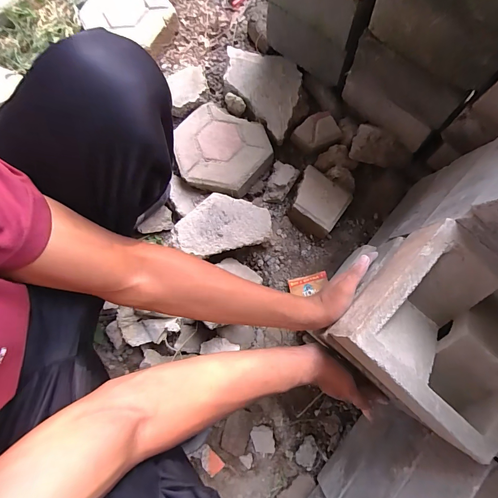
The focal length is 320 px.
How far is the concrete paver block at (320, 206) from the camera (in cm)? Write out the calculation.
Opposite edges: (331, 180), (298, 229)
Real size ≈ 12.5 cm
Apparent size = √((331 − 298)² + (229 − 180)²) = 59 px
Distance = focal length × real size ÷ apparent size = 320 × 12.5 ÷ 59 = 67.8 cm
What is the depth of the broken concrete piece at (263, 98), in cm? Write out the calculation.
Opposite edges: (227, 46), (300, 121)
Real size ≈ 23.1 cm
Apparent size = √((300 − 227)² + (121 − 46)²) = 105 px
Distance = focal length × real size ÷ apparent size = 320 × 23.1 ÷ 105 = 70.4 cm
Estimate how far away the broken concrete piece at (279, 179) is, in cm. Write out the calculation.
Opposite edges: (288, 164), (273, 203)
Real size ≈ 9.2 cm
Apparent size = √((288 − 273)² + (203 − 164)²) = 42 px
Distance = focal length × real size ÷ apparent size = 320 × 9.2 ÷ 42 = 70.1 cm
